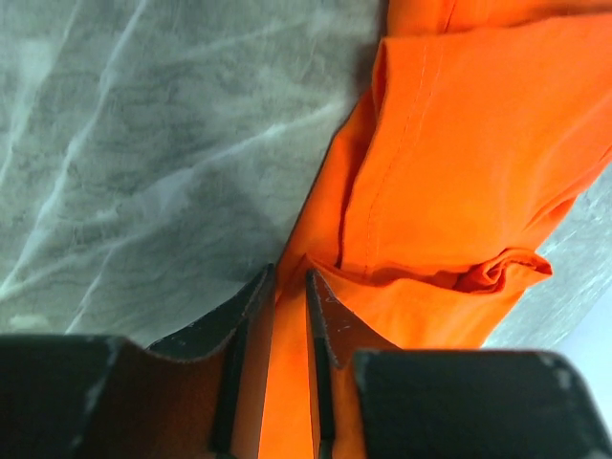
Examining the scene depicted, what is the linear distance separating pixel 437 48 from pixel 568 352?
2.426 ft

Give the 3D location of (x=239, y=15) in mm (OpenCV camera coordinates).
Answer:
(-17, -56, 95)

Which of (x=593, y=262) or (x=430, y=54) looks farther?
(x=593, y=262)

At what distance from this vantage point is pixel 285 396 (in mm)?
198

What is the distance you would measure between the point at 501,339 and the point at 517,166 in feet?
0.95

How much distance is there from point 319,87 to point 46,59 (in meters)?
0.07

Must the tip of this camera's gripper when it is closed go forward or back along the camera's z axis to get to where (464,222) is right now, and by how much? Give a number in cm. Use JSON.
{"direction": "forward", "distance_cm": 3.1}

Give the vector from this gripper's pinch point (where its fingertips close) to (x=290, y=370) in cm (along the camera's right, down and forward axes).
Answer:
(-0.1, 5.1, 3.7)

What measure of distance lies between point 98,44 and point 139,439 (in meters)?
0.08

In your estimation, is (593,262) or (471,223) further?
(593,262)

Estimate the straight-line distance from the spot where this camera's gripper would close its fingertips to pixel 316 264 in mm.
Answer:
12

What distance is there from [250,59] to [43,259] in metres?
0.08

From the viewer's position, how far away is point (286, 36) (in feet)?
0.34

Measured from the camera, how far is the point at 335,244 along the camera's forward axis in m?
0.15

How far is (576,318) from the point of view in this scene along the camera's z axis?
578mm

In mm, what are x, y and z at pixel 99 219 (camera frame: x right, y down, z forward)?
(-57, -3, 104)

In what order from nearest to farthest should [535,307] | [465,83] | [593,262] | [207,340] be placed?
[207,340], [465,83], [535,307], [593,262]

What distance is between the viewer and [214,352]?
6.7cm

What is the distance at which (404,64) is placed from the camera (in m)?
0.11

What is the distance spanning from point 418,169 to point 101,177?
0.11 meters

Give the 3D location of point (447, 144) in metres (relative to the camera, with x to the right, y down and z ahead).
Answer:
(0.055, -0.033, 0.143)

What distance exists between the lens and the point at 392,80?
0.12m

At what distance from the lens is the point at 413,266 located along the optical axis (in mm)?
186

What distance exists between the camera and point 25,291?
0.10 metres

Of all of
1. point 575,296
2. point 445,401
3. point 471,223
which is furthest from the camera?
point 575,296

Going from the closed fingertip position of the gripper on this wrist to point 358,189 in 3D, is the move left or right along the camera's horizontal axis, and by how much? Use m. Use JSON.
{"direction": "right", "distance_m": 0.026}

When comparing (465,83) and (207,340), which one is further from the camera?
(465,83)
